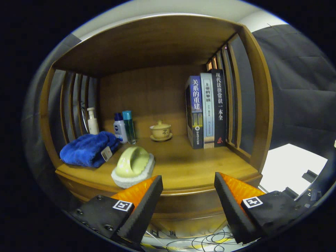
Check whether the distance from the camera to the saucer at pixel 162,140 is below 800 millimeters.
yes
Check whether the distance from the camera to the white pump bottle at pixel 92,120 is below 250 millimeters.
no
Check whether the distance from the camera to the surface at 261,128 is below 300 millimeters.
yes
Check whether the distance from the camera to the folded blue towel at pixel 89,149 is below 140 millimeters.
no
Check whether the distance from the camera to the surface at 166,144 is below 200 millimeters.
no
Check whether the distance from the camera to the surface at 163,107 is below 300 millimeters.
no
